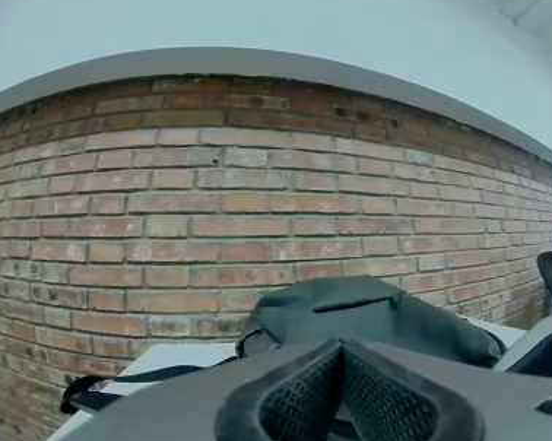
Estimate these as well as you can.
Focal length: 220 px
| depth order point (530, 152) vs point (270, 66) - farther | Point (530, 152). |
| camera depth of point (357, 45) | 20 inches. |
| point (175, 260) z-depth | 21 inches. |
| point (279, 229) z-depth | 22 inches. |
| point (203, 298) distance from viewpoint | 21 inches. |
